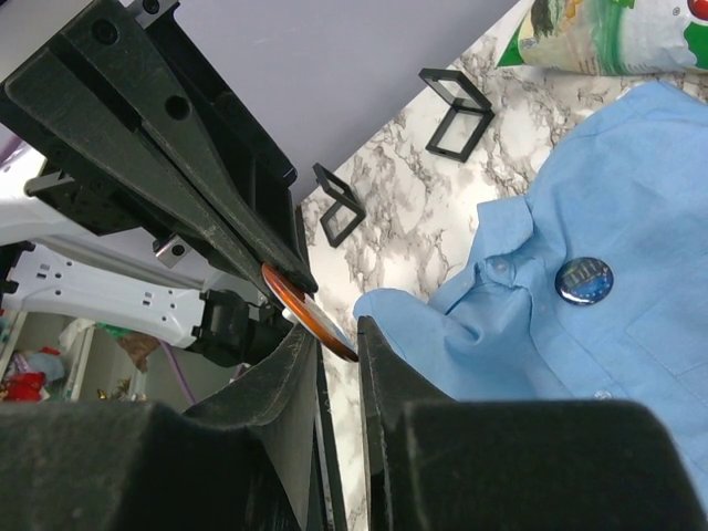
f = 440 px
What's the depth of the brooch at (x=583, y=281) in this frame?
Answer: That's 358 mm.
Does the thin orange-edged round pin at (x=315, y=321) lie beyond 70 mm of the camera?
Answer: Yes.
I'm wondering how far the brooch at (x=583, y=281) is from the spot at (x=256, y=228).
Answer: 307 mm
